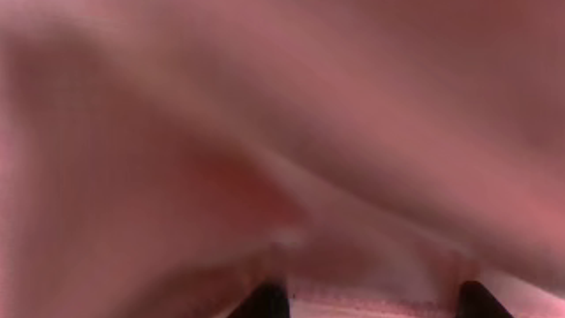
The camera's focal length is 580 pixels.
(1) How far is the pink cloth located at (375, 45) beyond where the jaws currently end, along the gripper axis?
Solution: ~1.3 cm
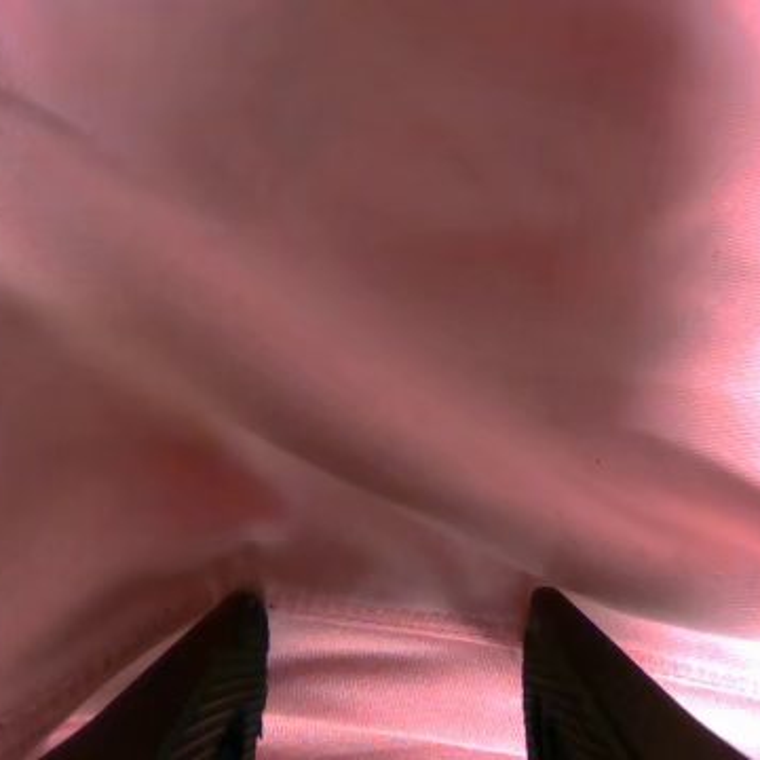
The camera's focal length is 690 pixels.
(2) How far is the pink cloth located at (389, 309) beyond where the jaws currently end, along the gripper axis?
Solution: ~1.2 cm
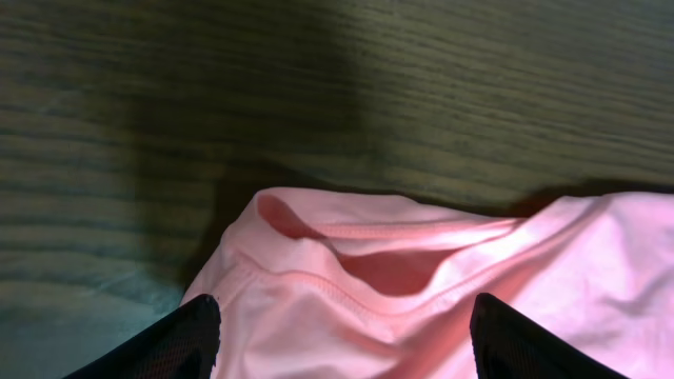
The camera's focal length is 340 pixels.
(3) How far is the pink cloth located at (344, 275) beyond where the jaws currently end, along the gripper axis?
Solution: ~4.7 cm
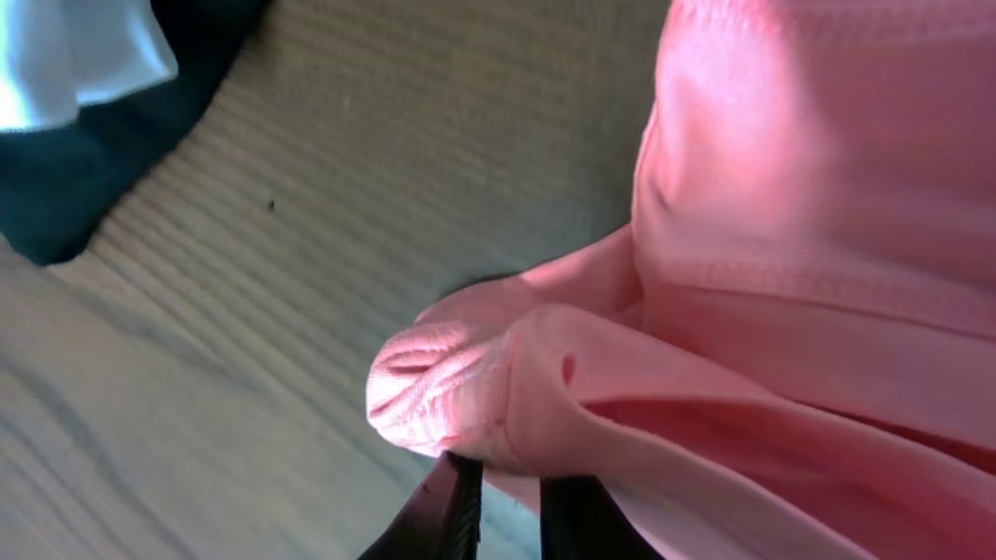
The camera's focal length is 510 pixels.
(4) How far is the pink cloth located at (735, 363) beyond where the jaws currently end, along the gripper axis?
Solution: ~0.6 cm
